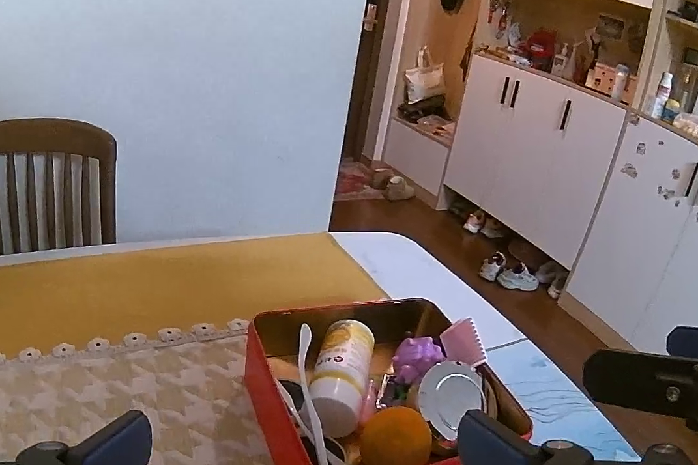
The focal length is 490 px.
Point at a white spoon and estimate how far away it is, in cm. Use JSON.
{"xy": [304, 330], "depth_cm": 38.1}
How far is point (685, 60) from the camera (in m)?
1.461
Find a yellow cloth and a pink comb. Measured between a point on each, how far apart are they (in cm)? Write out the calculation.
Yellow cloth: pixel (66, 301), depth ≈ 48.0 cm
Pink comb: pixel (460, 338), depth ≈ 41.2 cm
Difference in the image plane ≈ 39.3 cm
Depth difference = 48.0 - 41.2 = 6.8 cm
Distance = √(difference in the image plane² + depth difference²) = √(39.3² + 6.8²) = 39.9 cm
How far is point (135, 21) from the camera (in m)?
0.974
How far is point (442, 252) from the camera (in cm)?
240.4
